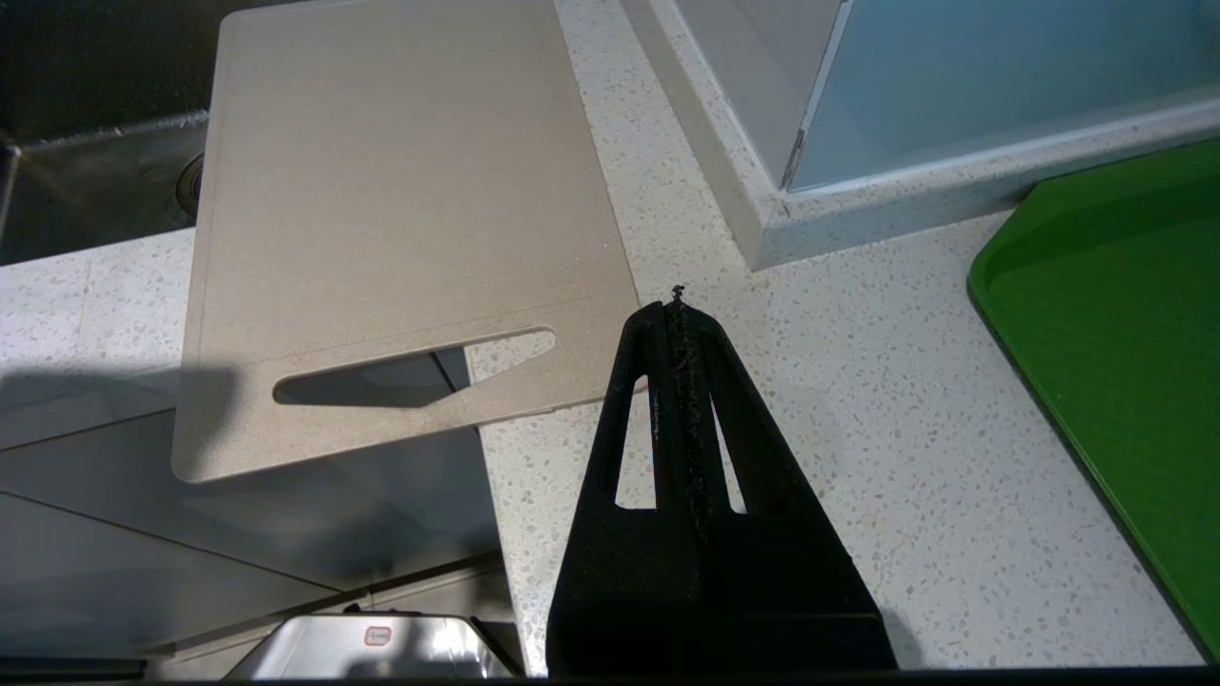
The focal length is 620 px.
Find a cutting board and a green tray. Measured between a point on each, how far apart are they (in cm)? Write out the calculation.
Cutting board: at (408, 232), depth ~ 35.7 cm
Green tray: at (1094, 272), depth ~ 33.1 cm
Offset across the image ~ 38.3 cm
Depth offset = 35.7 - 33.1 = 2.6 cm
Straight-line distance = sqrt(offset across the image**2 + depth offset**2) = sqrt(38.3**2 + 2.6**2) = 38.4 cm
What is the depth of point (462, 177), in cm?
37.6
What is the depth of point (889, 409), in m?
0.299
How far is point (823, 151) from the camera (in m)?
0.296
